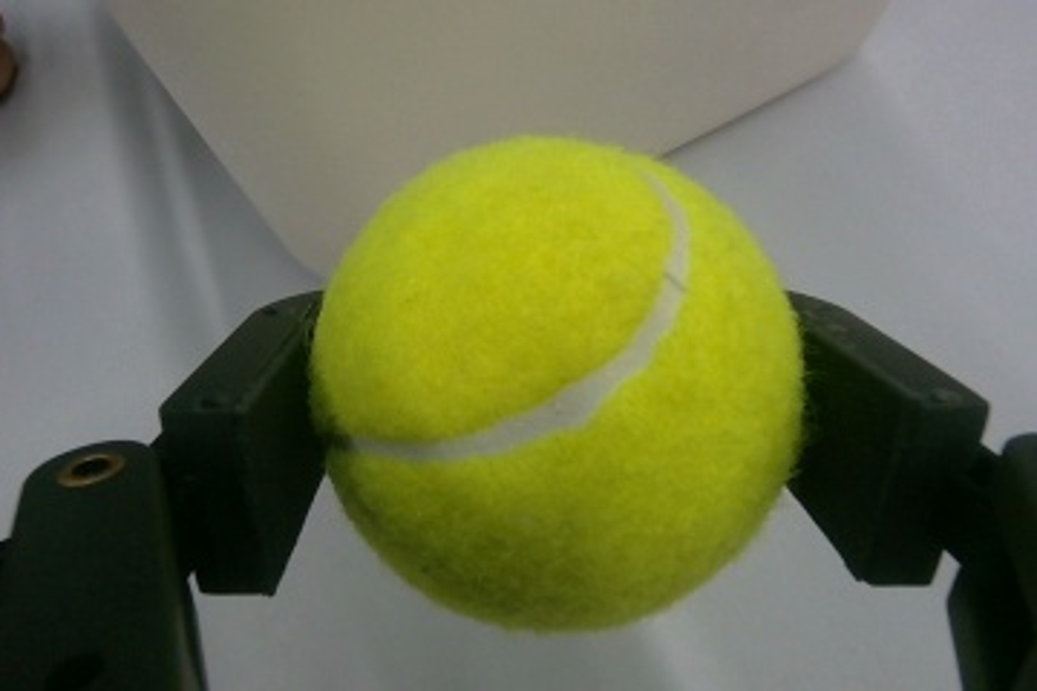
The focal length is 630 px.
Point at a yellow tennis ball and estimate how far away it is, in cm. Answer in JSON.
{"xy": [560, 387], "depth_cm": 6.7}
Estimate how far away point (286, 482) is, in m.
0.081
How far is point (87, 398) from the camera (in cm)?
21.5
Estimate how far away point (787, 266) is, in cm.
21.3
